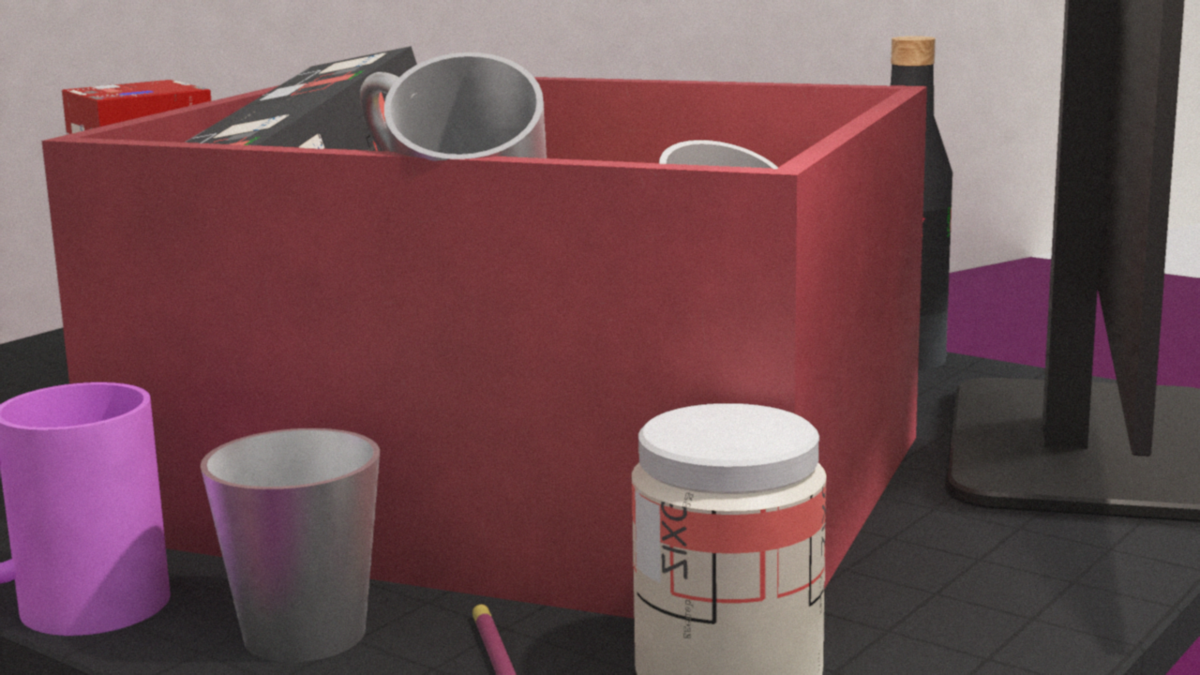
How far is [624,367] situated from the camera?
759 mm

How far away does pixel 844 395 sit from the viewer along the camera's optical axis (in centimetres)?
82.7

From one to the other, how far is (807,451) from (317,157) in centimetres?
28.1

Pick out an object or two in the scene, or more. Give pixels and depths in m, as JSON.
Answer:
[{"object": "jar", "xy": [728, 543], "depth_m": 0.671}]

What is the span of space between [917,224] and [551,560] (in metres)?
0.329

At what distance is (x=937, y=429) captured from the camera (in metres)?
1.046

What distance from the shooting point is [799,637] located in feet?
2.277

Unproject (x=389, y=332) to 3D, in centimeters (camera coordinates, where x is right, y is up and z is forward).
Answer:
(-10.3, 0.3, 80.0)

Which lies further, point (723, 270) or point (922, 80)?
point (922, 80)

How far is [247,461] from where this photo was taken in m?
0.786

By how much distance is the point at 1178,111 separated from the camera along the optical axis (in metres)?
5.675

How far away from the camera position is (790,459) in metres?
0.673

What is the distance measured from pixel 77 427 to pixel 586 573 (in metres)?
0.249

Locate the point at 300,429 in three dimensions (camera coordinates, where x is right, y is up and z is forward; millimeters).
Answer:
(-145, -45, 796)

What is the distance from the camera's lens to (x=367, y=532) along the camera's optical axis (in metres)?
0.758

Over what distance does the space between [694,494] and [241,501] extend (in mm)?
204

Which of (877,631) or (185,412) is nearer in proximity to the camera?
(877,631)

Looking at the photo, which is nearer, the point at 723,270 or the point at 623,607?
the point at 723,270
